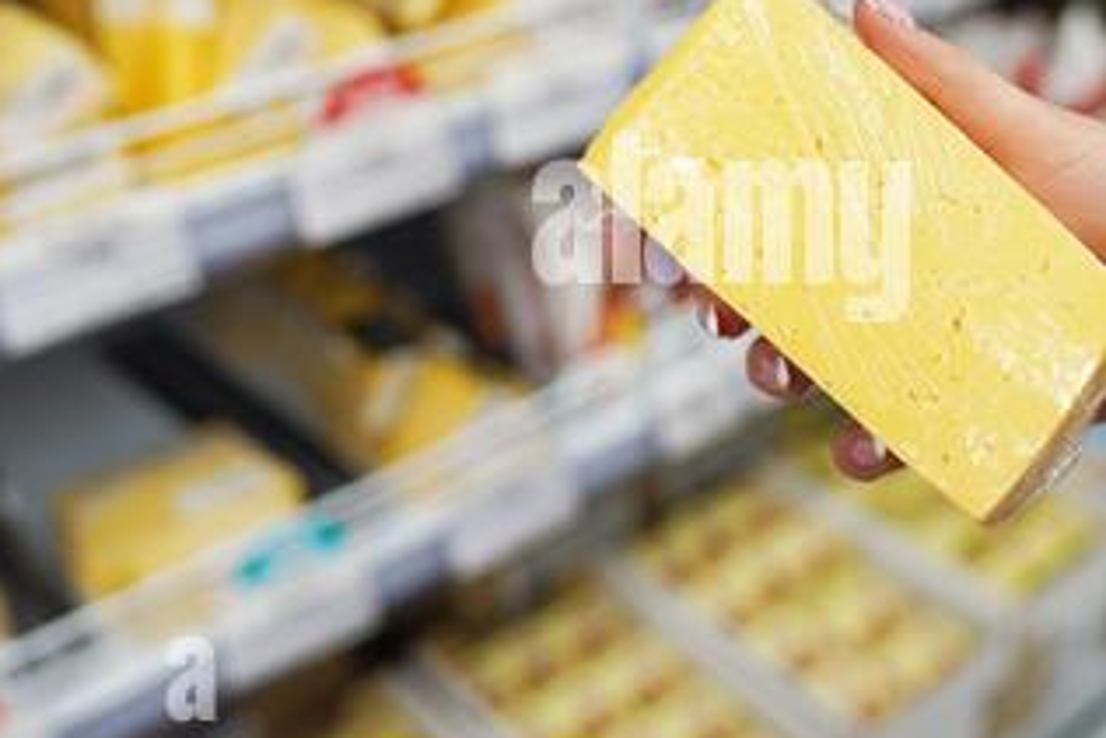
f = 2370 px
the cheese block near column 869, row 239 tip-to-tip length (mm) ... 130
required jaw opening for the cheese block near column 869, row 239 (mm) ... 66
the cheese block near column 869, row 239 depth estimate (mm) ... 561
